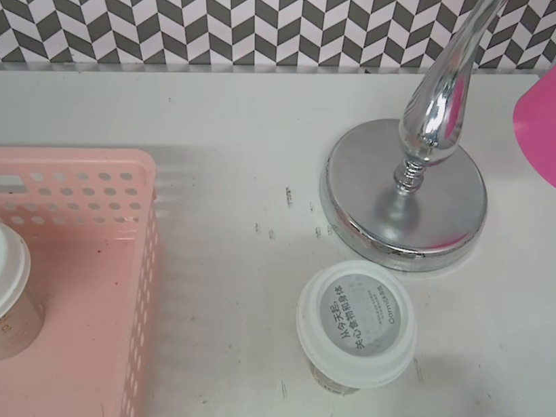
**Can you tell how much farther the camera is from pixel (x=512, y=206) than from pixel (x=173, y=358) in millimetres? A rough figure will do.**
Estimated 108 millimeters.

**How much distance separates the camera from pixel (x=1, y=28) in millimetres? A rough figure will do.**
It's roughly 451 millimeters from the lens.

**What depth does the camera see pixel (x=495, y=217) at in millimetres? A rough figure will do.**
It's 419 millimeters away.

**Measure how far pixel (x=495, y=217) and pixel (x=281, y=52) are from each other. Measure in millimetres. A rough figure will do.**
~268 millimeters

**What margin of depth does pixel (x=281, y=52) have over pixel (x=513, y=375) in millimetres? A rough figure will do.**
Just about 155 millimeters.

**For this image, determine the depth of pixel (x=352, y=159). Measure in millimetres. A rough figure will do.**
Somewhere near 416 millimeters.

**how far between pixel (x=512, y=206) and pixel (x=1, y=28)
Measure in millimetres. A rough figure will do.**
The distance is about 526 millimeters.

